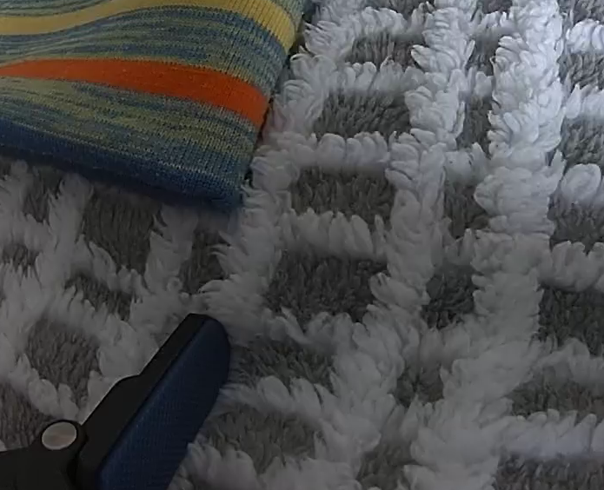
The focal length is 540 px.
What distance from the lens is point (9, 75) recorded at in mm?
189

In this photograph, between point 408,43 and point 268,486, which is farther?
point 408,43

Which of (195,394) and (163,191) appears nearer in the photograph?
(195,394)

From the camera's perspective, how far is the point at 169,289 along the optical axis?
0.142 meters

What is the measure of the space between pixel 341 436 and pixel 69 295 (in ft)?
0.298

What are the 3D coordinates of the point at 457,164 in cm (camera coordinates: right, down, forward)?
(3.9, -2.0, 13.1)

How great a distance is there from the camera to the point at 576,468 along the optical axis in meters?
0.091

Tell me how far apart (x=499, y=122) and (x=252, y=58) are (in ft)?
0.242

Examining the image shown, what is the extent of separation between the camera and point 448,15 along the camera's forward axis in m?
0.152

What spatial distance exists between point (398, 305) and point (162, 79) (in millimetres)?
95

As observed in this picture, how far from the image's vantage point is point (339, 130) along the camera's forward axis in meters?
0.147

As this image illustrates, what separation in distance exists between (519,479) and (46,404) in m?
0.124

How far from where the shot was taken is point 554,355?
0.338 ft

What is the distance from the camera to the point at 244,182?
14.7 centimetres

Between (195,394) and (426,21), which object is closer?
(195,394)

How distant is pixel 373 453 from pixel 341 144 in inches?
3.19

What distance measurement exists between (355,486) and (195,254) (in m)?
0.072

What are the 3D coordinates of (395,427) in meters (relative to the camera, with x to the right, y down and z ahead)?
(0.018, 0.039, 0.108)

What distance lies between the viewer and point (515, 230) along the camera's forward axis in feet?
0.385

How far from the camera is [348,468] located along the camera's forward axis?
10.8cm

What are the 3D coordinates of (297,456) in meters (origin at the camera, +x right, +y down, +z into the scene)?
(-0.003, 0.047, 0.113)
